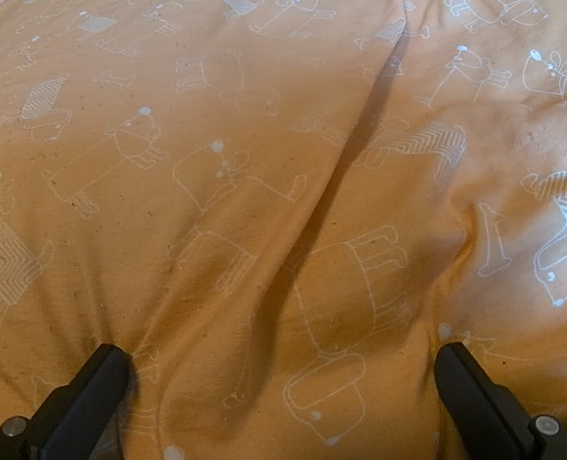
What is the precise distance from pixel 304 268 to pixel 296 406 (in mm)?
41

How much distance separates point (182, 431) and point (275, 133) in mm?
110

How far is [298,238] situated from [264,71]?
9.1cm

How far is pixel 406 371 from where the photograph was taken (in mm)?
99

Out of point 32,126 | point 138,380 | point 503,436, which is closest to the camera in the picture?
point 503,436

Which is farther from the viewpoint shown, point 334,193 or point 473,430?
point 334,193

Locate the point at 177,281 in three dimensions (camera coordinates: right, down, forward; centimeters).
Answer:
(-3.3, 1.6, 10.6)

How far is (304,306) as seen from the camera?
102 millimetres

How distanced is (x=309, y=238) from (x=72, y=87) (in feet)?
0.488

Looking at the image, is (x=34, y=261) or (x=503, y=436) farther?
(x=34, y=261)

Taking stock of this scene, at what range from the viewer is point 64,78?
0.160m

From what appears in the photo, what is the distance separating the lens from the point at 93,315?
0.101 metres

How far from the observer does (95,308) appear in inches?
4.01

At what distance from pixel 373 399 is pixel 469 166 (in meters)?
0.096

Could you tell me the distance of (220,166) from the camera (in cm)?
12.8

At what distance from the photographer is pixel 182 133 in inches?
5.38

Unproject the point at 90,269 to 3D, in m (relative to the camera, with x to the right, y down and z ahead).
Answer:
(-0.064, 0.012, 0.107)

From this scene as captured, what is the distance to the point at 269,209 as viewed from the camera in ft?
0.385

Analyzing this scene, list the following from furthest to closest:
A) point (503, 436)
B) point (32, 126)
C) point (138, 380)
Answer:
point (32, 126) > point (138, 380) > point (503, 436)

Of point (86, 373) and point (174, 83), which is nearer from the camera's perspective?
point (86, 373)

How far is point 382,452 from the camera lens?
8.6 cm

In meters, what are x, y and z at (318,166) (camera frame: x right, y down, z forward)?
(0.012, -0.022, 0.125)

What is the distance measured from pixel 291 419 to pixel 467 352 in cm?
5.6
